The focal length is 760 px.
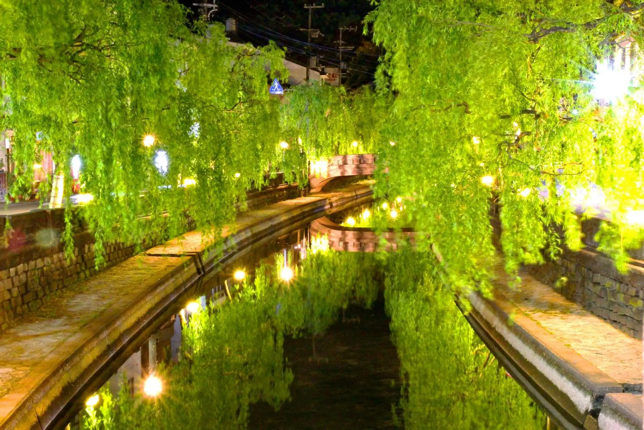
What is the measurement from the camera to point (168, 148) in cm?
1295

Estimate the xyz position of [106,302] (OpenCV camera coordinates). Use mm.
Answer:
(-3541, 1440, 12461)

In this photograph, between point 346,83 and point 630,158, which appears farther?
point 346,83

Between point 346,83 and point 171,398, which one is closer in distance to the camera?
point 171,398

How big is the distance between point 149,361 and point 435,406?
4470 mm

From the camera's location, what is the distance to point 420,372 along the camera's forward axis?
1125cm

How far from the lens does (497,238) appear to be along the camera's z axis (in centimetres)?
1920

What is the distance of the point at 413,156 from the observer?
1153 cm

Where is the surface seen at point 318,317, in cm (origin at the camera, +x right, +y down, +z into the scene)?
(-7, 201, 1492)

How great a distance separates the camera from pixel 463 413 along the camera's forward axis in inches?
378

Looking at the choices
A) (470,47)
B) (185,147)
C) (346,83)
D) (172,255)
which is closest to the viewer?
(470,47)

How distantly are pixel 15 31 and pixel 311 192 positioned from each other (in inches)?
1285

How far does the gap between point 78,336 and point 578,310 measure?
7.50m

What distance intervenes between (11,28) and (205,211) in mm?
5777

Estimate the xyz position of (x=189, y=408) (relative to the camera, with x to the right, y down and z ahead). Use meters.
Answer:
(-1.69, 2.47, 9.68)

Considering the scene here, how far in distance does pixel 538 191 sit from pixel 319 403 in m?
4.29

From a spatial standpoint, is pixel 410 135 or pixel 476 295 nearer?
pixel 410 135

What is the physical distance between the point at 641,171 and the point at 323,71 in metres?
49.9

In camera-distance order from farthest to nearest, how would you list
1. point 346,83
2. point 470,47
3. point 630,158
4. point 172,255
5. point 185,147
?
point 346,83, point 172,255, point 185,147, point 470,47, point 630,158

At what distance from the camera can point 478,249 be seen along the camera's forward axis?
1109 cm

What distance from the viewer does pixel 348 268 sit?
21047 mm

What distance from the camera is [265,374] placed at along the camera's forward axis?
11.1 metres

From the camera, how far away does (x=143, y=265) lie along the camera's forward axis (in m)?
16.3
